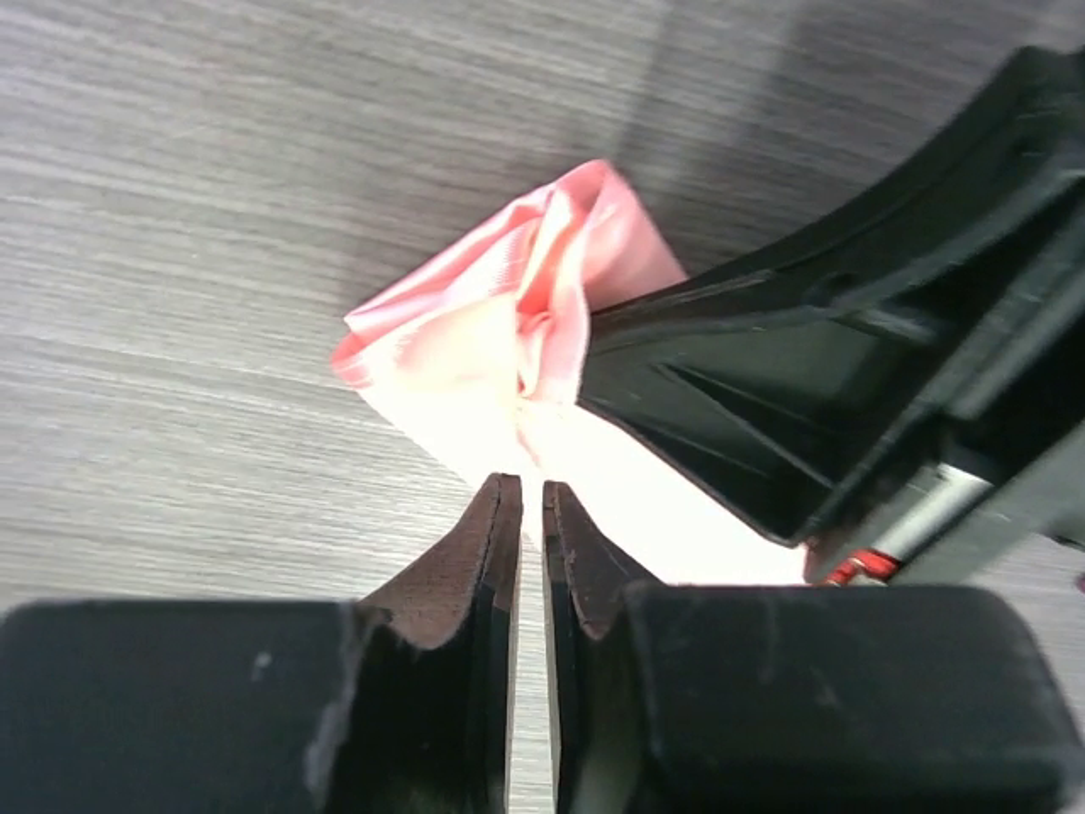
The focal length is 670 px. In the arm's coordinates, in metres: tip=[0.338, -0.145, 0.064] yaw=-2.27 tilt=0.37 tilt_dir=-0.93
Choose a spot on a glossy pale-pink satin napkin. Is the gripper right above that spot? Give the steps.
Glossy pale-pink satin napkin: at (465, 355)
Spot straight below the gripper: (514, 384)
Gap right in the image ≈ -0.013 m
Gap up in the image ≈ 0.020 m
Image right, in the arm's axes = (cos(yaw), sin(yaw)) = (cos(-2.27), sin(-2.27)) = (-0.644, -0.765)
Image up, in the arm's axes = (-sin(yaw), cos(yaw)) = (0.765, -0.644)
Move = gap right × image right + gap up × image up = -0.013 × (-0.644, -0.765) + 0.020 × (0.765, -0.644) = (0.024, -0.003) m
Goal = tip + move = (0.338, -0.145) + (0.024, -0.003) = (0.362, -0.148) m
Distance to move = √(0.024² + (-0.003)²) = 0.024 m
Lined up (within 0.02 m)? 0.024 ≥ 0.02, so no
